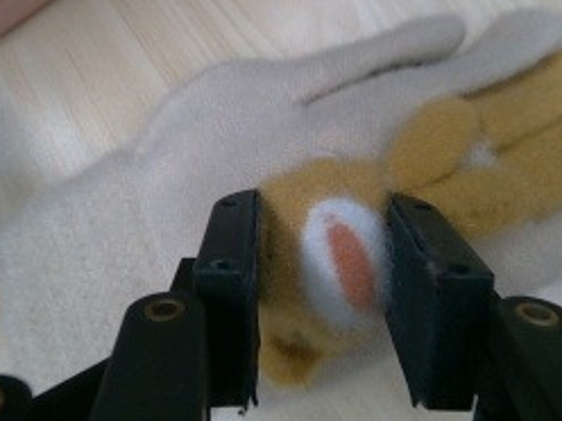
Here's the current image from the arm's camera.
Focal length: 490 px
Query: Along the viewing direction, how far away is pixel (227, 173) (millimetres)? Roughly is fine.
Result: 107
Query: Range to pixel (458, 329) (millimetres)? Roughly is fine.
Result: 72
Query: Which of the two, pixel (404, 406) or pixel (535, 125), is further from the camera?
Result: pixel (404, 406)
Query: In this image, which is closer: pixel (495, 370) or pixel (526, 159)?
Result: pixel (495, 370)
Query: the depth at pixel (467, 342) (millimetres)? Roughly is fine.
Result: 72
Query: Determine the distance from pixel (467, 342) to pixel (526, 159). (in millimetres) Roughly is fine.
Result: 44
